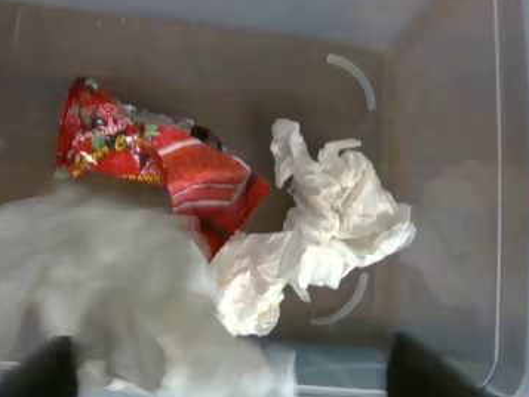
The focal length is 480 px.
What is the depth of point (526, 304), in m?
0.151
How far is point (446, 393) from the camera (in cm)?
7.0
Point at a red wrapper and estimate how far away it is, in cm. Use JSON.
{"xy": [120, 142], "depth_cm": 19.6}
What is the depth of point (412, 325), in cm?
22.0
